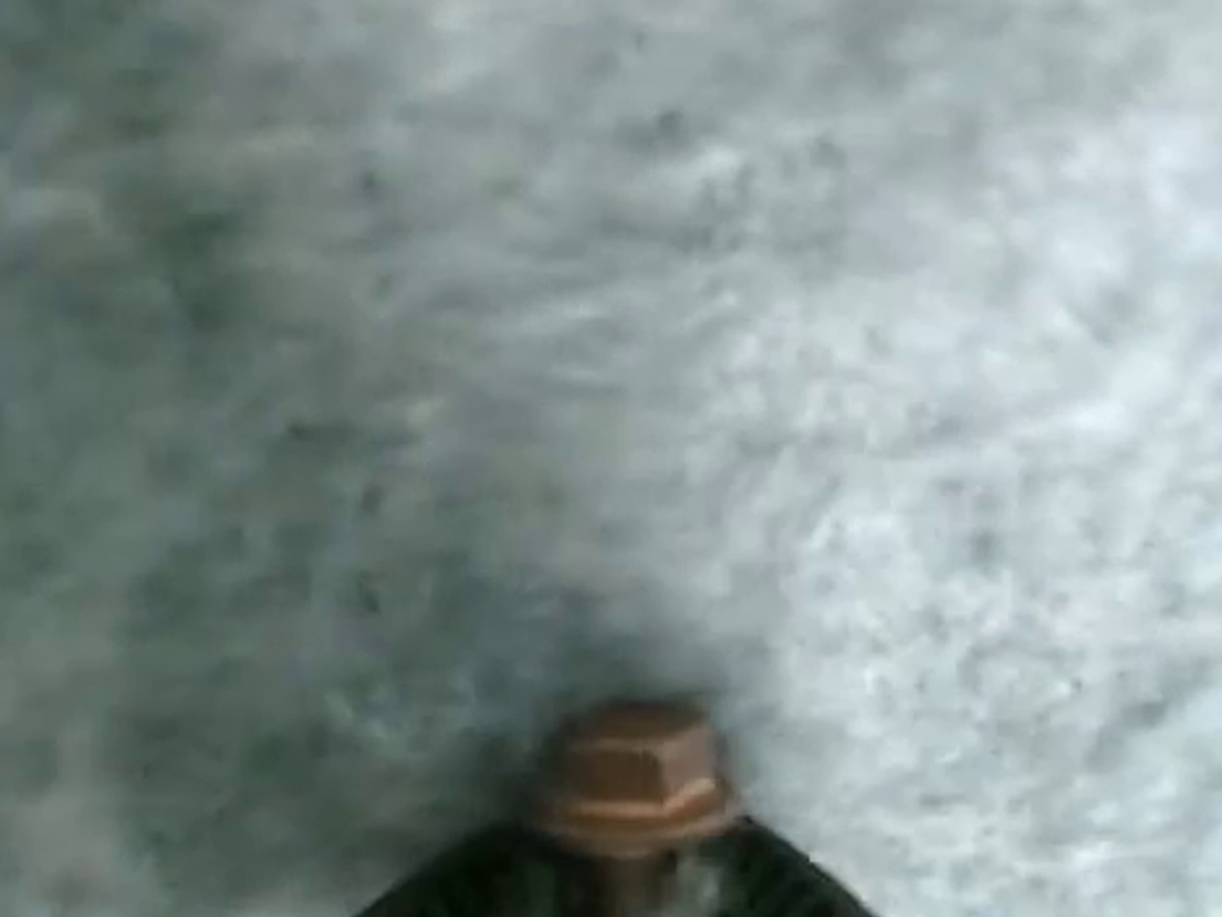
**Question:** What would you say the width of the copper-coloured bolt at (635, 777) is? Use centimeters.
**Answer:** 2.0 centimetres

